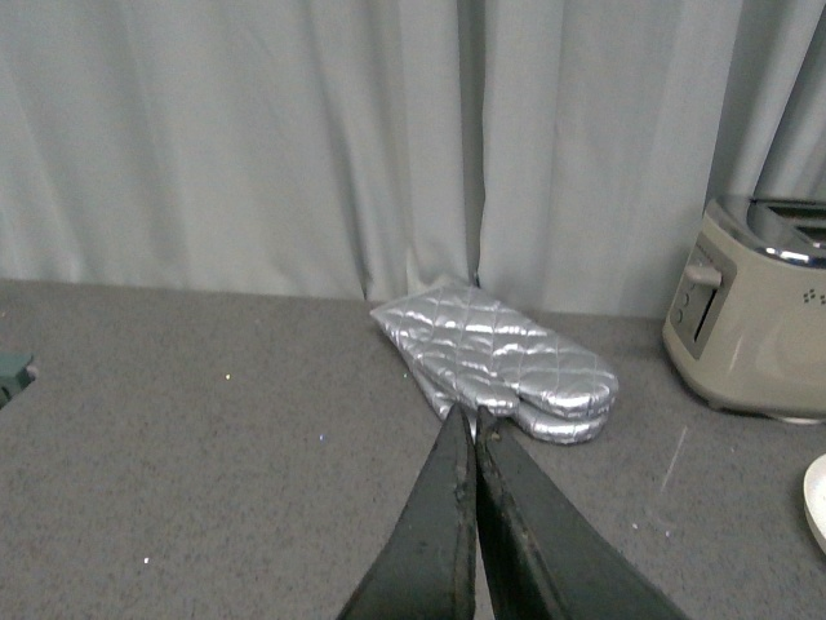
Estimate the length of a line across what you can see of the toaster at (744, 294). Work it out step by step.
Real span ≈ 22.6 cm
Edge pixels: (744, 196), (744, 411)
Span in the image = 411 − 196 = 215 px
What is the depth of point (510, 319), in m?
0.608
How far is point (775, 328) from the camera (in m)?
0.471
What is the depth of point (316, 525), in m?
0.409
